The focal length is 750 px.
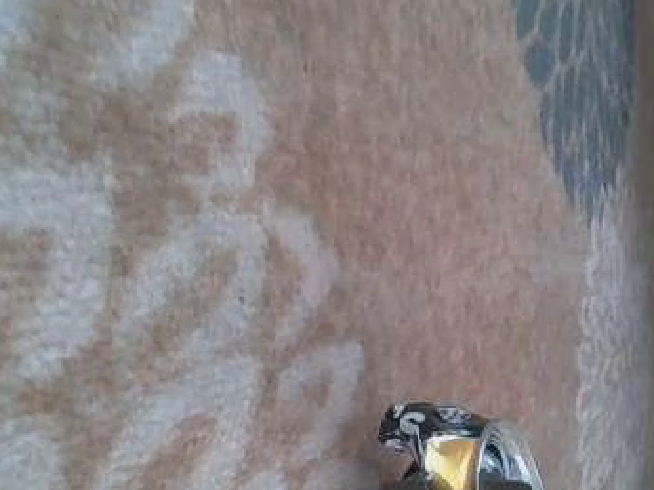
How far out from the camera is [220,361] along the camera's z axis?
19.9cm

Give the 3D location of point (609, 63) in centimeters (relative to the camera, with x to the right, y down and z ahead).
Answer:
(22.9, -14.7, 60.0)

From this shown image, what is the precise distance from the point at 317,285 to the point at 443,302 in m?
0.097

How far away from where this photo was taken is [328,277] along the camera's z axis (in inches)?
9.60

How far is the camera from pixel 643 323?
737mm

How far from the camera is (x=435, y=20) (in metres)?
0.316

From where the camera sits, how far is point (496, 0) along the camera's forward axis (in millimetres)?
379

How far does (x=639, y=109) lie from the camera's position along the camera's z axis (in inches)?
28.00

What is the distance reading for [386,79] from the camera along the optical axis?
0.916ft

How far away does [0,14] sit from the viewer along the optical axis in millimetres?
153

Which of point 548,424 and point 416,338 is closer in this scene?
point 416,338

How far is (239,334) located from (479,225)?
0.181 meters

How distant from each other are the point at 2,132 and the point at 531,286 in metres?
0.325

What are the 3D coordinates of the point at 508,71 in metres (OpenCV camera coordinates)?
(0.095, -0.090, 0.392)

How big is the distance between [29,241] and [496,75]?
27.8cm

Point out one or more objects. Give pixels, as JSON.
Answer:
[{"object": "small dark-and-gold scrap", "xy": [435, 445]}]

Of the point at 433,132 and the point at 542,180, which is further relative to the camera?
the point at 542,180

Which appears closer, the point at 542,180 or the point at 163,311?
the point at 163,311
